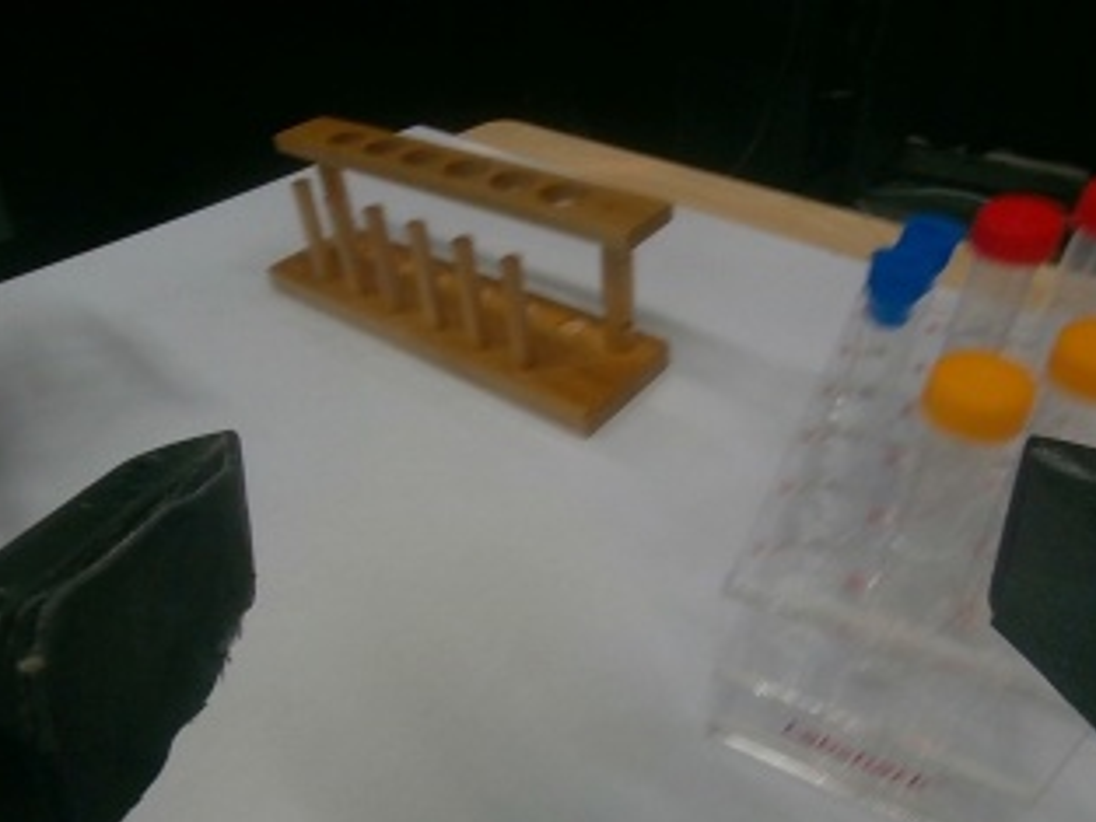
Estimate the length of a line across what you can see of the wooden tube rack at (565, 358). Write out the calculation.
Physical span ≈ 10.3 cm
Opposite edges: (442, 364), (495, 157)
Span in the image = √((495 - 442)² + (364 - 157)²) = 214 px
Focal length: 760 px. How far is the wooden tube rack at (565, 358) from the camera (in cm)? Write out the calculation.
Distance from the camera = focal length × physical span / span in the image = 760 × 10.3 / 214 = 36.6 cm
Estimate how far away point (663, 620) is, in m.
0.26
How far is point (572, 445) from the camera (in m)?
0.34
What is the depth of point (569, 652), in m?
0.26
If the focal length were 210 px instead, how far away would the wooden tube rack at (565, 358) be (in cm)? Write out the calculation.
Distance from the camera = focal length × physical span / span in the image = 210 × 10.3 / 214 = 10.1 cm
